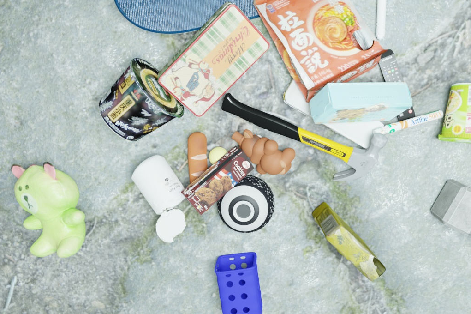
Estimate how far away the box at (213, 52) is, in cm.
80.9
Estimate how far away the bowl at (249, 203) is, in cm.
85.9
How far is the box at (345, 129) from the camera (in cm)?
83.8
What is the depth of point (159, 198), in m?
0.82
